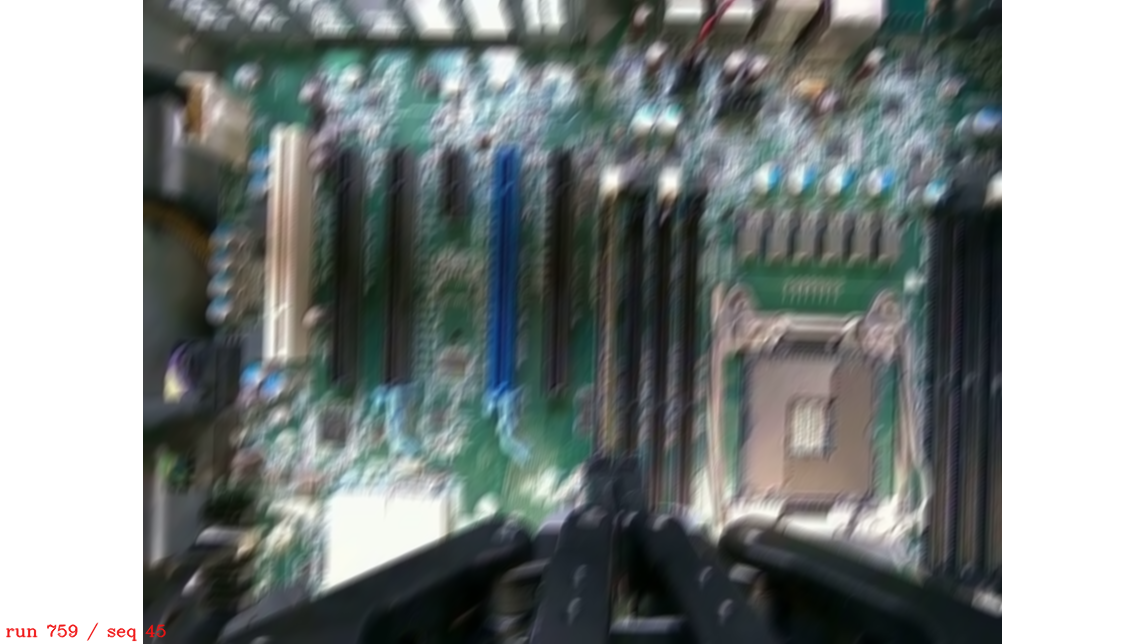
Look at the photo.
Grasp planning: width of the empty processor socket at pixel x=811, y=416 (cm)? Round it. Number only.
5
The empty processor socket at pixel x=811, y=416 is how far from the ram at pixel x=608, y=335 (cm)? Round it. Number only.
8
